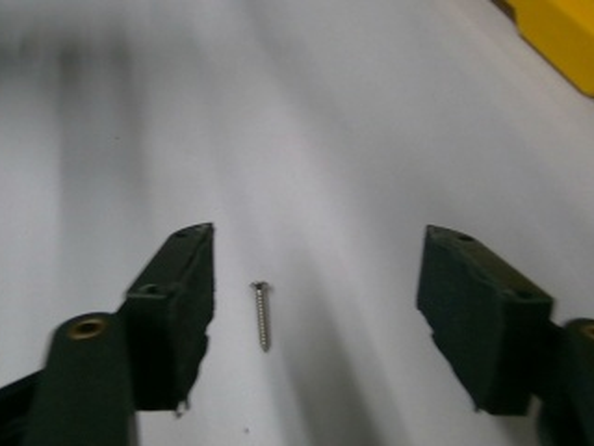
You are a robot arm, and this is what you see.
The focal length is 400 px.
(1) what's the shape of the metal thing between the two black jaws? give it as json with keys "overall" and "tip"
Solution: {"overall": "long and thin", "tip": "pointed"}
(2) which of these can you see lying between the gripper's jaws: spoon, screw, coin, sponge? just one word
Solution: screw
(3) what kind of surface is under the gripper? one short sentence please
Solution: it's a plain, pale grey surface with some soft shadows on it.
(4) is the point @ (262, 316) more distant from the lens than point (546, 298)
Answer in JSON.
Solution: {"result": true}
